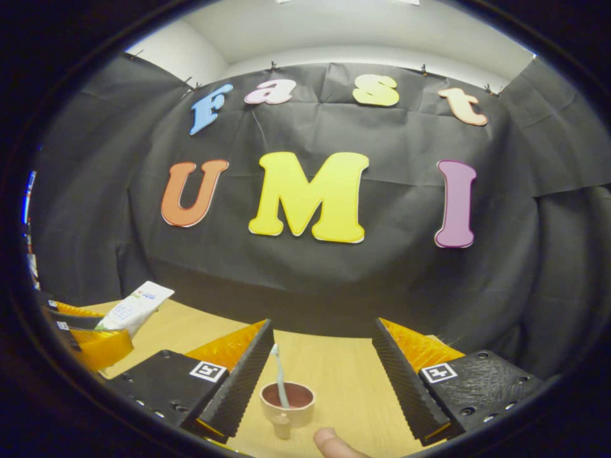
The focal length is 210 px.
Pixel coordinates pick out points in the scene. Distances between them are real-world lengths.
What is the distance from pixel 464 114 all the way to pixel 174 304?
1.395 m

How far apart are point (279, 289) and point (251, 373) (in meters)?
0.505

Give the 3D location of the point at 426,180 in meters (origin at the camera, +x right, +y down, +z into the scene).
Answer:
(0.359, -0.170, 0.516)

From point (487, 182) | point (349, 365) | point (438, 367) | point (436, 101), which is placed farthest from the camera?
point (436, 101)

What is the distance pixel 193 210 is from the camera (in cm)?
65.0

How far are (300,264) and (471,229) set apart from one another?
1.758 ft

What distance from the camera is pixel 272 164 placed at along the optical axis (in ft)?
2.142

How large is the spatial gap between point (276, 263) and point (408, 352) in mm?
526

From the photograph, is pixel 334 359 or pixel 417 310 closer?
pixel 334 359

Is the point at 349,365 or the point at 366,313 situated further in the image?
the point at 366,313

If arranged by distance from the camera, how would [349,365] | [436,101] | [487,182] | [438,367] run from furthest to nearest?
[436,101]
[487,182]
[349,365]
[438,367]

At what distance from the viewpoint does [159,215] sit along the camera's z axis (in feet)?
2.189

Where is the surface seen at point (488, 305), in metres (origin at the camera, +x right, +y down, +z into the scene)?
(0.602, 0.289, 0.422)

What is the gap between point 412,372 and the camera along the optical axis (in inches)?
2.38

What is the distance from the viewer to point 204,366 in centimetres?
6.4

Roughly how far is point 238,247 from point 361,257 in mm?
373

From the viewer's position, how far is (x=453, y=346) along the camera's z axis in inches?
17.82

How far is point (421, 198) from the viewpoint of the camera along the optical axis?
1.689ft

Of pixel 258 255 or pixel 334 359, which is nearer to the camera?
pixel 334 359

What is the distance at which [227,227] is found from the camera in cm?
62.7

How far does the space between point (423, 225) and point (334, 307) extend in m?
0.373

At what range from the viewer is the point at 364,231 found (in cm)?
55.3

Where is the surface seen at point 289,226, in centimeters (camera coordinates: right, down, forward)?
(-4.9, -0.8, 61.0)
